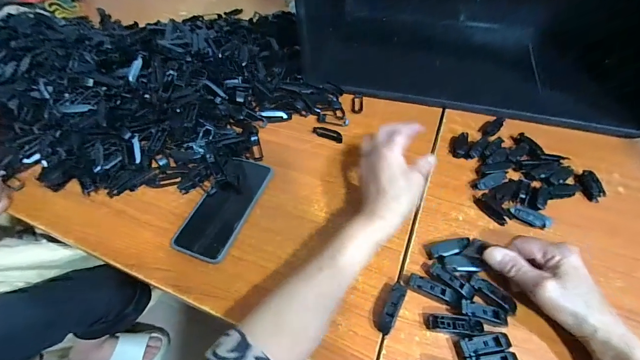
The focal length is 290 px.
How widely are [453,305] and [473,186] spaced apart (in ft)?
0.61

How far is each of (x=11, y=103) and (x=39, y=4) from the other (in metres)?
0.54

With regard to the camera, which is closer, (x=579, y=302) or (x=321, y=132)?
(x=579, y=302)

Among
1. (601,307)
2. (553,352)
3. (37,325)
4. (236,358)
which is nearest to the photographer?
(236,358)

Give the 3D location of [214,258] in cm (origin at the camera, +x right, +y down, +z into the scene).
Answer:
(-13.6, 10.1, 38.0)

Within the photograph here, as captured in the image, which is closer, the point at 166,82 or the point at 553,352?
the point at 553,352

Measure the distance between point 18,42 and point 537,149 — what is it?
980mm

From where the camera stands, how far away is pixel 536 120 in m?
0.54

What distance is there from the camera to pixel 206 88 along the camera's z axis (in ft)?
1.66

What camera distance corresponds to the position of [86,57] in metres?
0.53

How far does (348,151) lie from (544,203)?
0.935ft

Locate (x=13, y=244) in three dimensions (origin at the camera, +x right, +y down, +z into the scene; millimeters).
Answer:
(-521, 109, 500)

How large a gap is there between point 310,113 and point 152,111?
0.27 metres

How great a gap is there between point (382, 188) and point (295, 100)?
0.916 ft

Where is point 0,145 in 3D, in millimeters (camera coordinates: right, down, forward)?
(-526, -57, 484)

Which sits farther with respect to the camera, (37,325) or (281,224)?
(37,325)

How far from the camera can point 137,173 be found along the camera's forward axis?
1.539 ft

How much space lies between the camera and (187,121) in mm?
484

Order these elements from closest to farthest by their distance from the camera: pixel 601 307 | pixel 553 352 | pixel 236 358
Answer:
1. pixel 236 358
2. pixel 601 307
3. pixel 553 352

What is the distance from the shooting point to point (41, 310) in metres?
0.63

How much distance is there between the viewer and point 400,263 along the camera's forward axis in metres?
0.37

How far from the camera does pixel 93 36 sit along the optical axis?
56.5cm

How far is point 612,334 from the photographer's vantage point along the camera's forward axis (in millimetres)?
267
